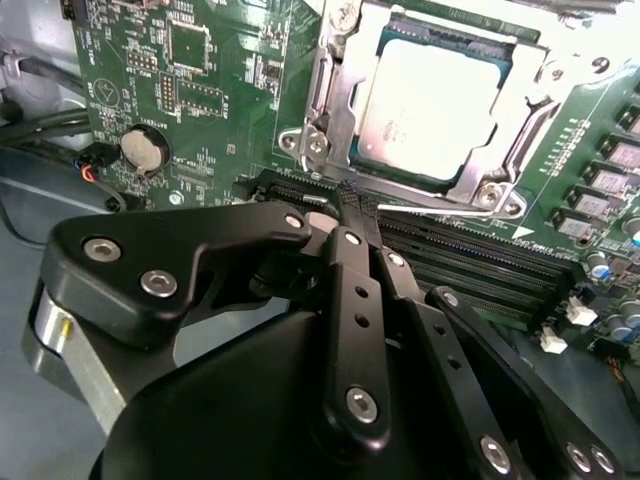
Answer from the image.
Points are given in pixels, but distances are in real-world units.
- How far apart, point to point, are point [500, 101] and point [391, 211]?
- about 6.0 cm
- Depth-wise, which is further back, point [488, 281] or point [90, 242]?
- point [488, 281]
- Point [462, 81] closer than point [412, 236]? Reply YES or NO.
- YES
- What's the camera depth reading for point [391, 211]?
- about 17.1 cm
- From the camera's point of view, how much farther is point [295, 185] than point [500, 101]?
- about 4.3 cm
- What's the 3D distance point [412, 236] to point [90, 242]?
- about 13.2 cm
